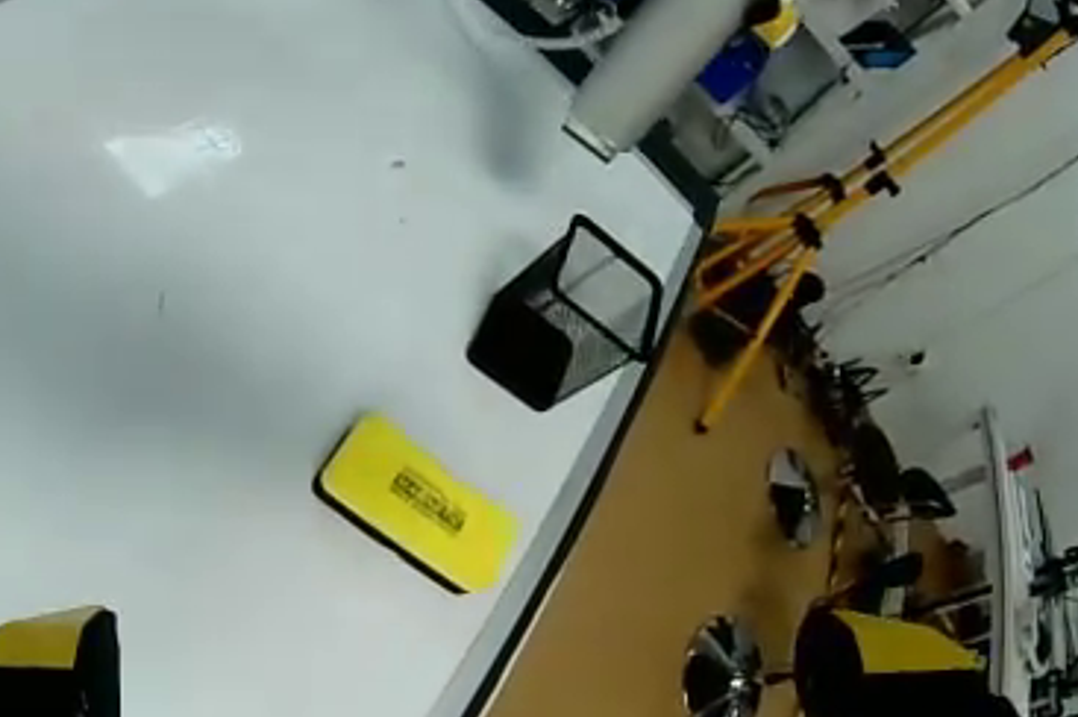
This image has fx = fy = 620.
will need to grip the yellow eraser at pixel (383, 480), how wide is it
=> My estimate is 2.0 in.
